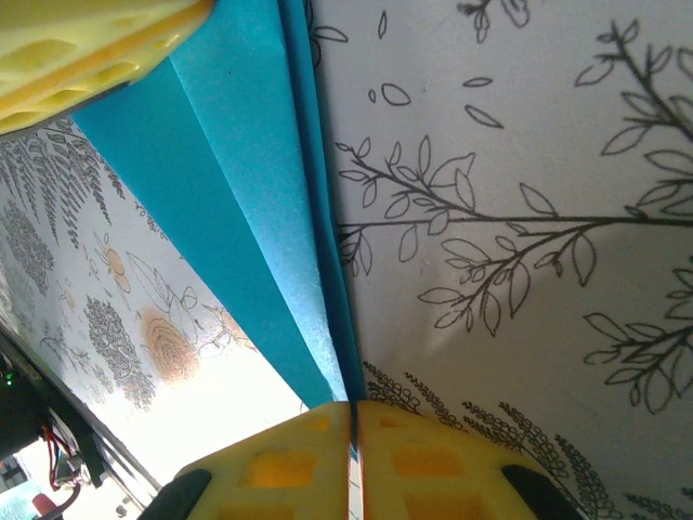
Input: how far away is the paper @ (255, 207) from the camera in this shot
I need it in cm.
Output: It's about 8.9 cm away.
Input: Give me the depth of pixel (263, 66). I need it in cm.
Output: The depth is 7.3 cm.
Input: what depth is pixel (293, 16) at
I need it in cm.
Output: The camera is 6.7 cm from pixel (293, 16).
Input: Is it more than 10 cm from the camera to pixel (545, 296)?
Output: No.
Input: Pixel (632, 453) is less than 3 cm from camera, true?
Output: No.
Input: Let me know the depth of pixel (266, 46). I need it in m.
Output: 0.071 m from the camera.
